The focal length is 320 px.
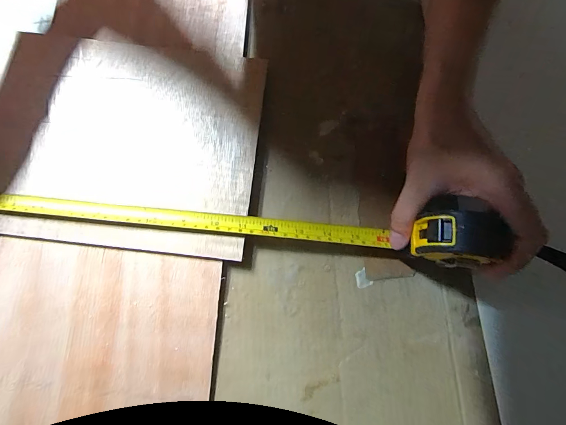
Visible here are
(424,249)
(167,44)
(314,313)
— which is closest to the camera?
(424,249)

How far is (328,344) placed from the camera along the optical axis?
0.283 metres

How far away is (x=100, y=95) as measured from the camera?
1.013 ft

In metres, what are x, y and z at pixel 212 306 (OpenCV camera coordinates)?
(-0.061, 0.082, 0.277)

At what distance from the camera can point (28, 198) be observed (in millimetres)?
279

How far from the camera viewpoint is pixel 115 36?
32.2cm

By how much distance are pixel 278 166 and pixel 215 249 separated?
0.344 feet

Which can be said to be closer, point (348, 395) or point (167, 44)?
point (348, 395)

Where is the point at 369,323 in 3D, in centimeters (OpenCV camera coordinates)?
(7.8, 10.0, 28.8)

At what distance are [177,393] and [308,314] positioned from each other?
128mm

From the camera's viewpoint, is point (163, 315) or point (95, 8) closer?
point (163, 315)

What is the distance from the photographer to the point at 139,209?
0.283 metres

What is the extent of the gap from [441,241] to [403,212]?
0.129 feet

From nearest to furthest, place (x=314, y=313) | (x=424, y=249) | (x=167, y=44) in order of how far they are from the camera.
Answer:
(x=424, y=249) → (x=314, y=313) → (x=167, y=44)

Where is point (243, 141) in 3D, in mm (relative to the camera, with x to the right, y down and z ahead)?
(-38, -67, 303)

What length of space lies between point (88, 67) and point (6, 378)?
0.288 meters

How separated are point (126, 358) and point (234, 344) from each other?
0.091m

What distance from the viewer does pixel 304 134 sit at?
1.092ft

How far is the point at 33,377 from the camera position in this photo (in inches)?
10.23

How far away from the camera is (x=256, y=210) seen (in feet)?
0.985

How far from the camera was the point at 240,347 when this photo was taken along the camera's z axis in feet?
0.916

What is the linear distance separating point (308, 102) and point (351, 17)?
11.8 cm

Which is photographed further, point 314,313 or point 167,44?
point 167,44
